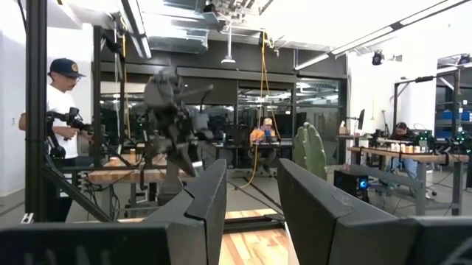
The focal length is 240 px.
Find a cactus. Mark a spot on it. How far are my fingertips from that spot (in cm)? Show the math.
Where the fingertips would meet: pixel (257, 171), depth: about 10.9 cm
Cactus: pixel (308, 152), depth: about 47.7 cm
Ahead = object depth - fingertip depth = 47.7 - 10.9 = 36.8 cm
Right of the fingertips: about 13.7 cm
Down from the fingertips: about 2.4 cm
Distance = sqrt(ahead^2 + right^2 + down^2) = sqrt(36.8^2 + 13.7^2 + 2.4^2) = 39.3 cm
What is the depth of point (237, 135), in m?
4.541
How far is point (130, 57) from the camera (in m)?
4.729
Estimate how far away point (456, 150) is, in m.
2.748
